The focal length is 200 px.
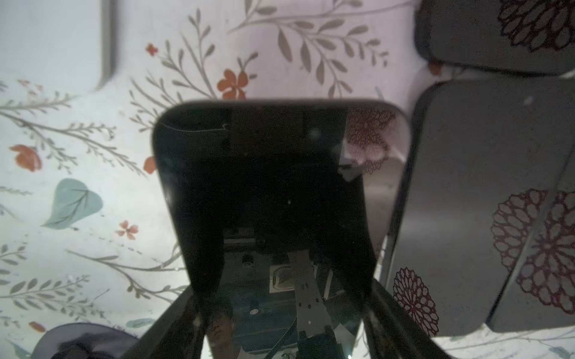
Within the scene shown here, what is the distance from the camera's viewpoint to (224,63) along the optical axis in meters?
0.081

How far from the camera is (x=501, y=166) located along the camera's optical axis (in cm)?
9.3

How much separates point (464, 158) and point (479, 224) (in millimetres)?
39

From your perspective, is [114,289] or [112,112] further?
[114,289]

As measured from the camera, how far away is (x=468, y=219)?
10.2 centimetres

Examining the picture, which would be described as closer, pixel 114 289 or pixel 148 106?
pixel 148 106

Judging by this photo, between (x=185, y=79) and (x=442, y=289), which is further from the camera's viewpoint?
(x=442, y=289)

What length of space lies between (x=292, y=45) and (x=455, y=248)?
12.7 centimetres

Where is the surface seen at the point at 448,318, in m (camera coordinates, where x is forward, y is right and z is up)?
(0.128, 0.104, -0.087)

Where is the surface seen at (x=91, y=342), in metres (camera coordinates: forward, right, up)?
(0.126, -0.122, -0.099)

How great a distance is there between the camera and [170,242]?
10.7cm

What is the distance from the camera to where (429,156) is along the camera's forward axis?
0.298 ft

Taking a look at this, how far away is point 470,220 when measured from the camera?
10.3 cm

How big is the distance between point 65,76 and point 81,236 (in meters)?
0.073

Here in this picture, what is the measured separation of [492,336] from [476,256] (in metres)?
0.092

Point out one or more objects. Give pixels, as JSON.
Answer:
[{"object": "spare phone", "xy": [263, 186]}]

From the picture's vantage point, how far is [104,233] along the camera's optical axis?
0.103 meters

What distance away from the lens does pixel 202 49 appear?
7.9cm
